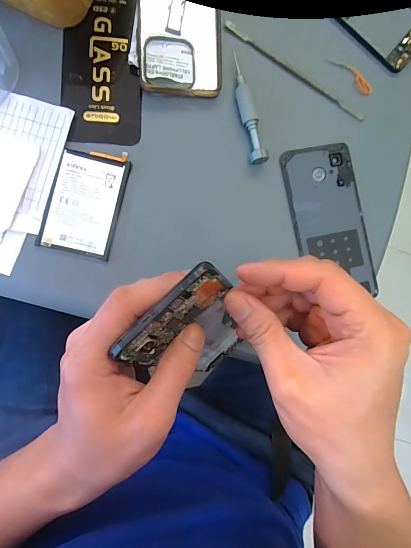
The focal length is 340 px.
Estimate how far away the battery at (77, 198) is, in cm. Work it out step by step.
Opposite edges: (97, 152), (71, 252)
Actual size ≈ 9.4 cm
Size in pixels = √((97 − 71)² + (252 − 152)²) = 103 px
Depth = focal length × actual size ÷ size in pixels = 340 × 9.4 ÷ 103 = 31.0 cm
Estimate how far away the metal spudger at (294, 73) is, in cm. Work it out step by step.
Opposite edges: (224, 23), (362, 120)
Actual size ≈ 17.2 cm
Size in pixels = √((362 − 224)² + (120 − 23)²) = 169 px
Depth = focal length × actual size ÷ size in pixels = 340 × 17.2 ÷ 169 = 34.6 cm
